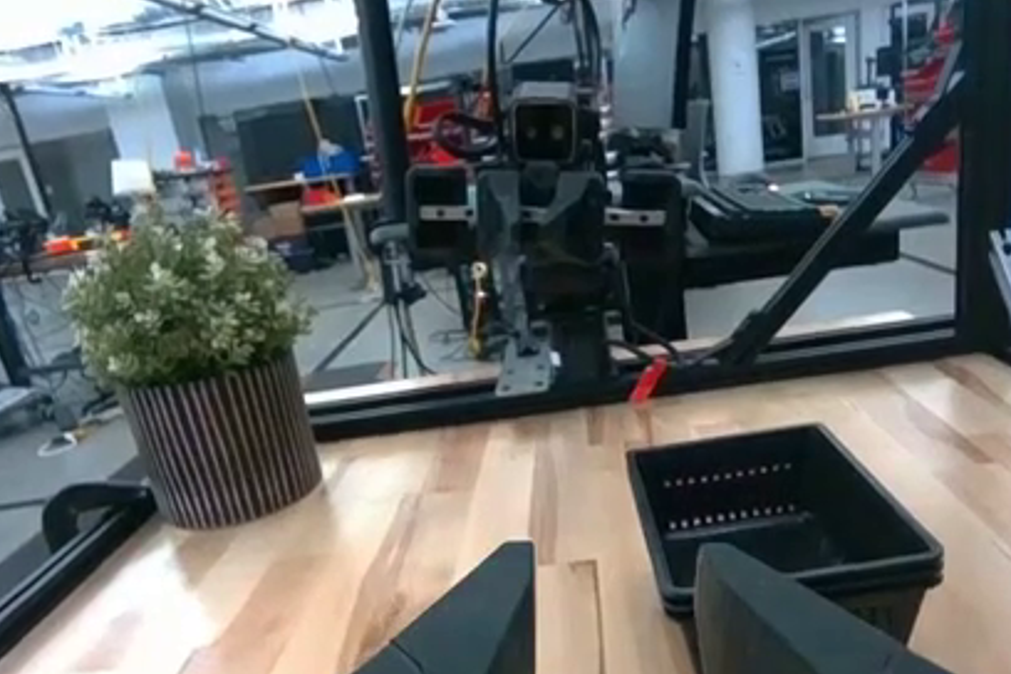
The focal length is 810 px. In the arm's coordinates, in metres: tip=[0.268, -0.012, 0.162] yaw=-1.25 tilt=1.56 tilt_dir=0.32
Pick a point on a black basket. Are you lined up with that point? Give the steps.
Black basket: at (766, 491)
Where the gripper would land if lowered vertically: below the picture
Offset right in the picture ≈ 0.093 m
Offset up in the picture ≈ 0.315 m
Picture right, in the arm's axes = (cos(yaw), sin(yaw)) = (cos(-1.25), sin(-1.25)) = (0.315, -0.949)
Picture up, in the arm's axes = (-sin(yaw), cos(yaw)) = (0.949, 0.315)
Move = offset right × picture right + offset up × picture up = 0.093 × (0.315, -0.949) + 0.315 × (0.949, 0.315) = (0.328, 0.011) m
Target = tip + move = (0.268, -0.012) + (0.328, 0.011) = (0.596, -0.001) m
Distance to move = √(0.328² + 0.011²) = 0.328 m
Lined up (within 0.02 m)? 0.328 ≥ 0.02, so no
